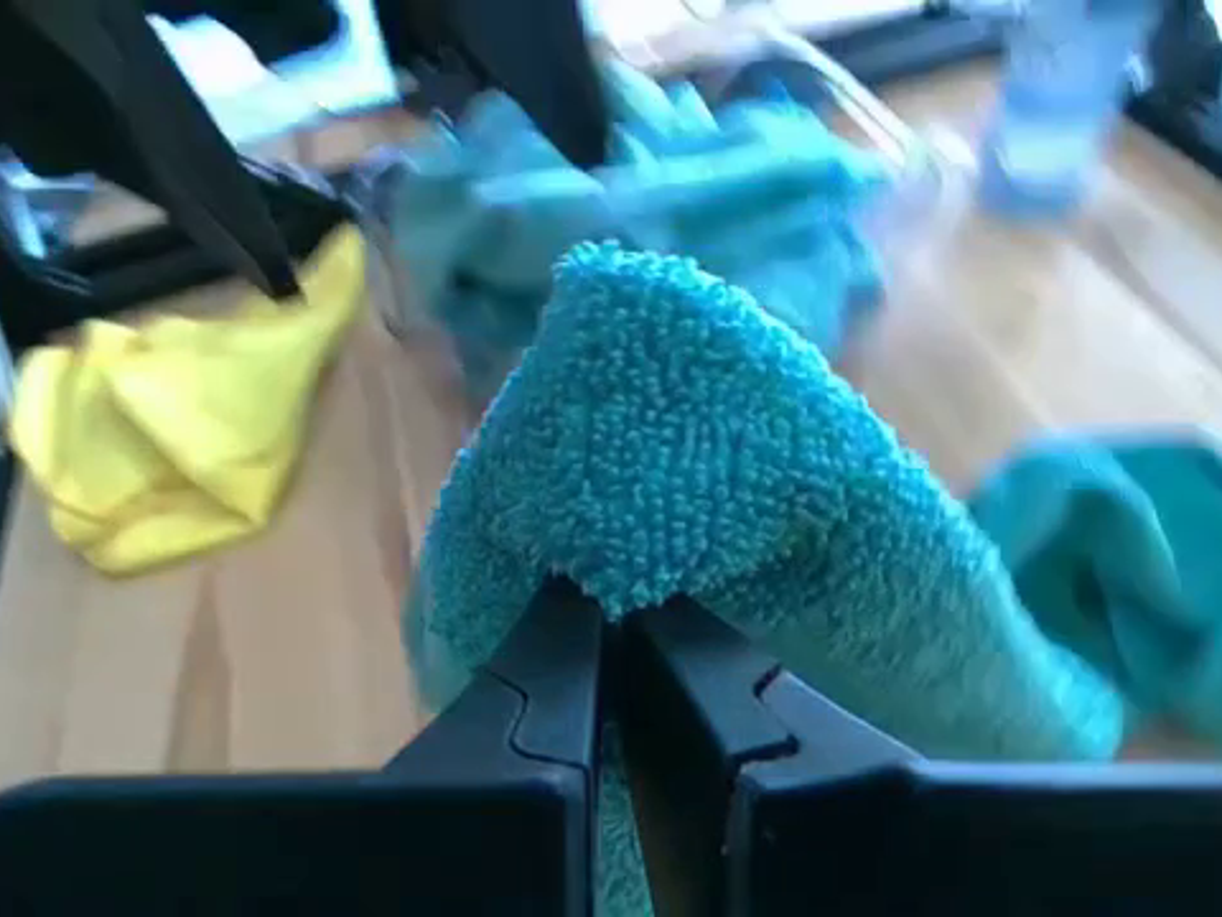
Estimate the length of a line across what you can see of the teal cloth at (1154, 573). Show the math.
Actual size ~ 10.3 cm
Opposite edges: (1154, 441), (1154, 714)
Size in the image = 714 - 441 = 273 px
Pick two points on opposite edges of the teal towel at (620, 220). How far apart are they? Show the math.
Actual size ~ 22.7 cm
Opposite edges: (395, 253), (881, 184)
Size in the image = sqrt((881 - 395)**2 + (253 - 184)**2) = 491 px
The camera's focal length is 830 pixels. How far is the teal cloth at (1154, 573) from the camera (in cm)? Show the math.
Distance = focal length * actual size / size in the image = 830 * 10.3 / 273 = 31.3 cm
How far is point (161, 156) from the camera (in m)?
0.118
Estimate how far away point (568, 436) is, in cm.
10.1
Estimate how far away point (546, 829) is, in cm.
3.4
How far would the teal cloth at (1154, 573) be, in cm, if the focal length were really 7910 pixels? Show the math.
Distance = focal length * actual size / size in the image = 7910 * 10.3 / 273 = 298.4 cm
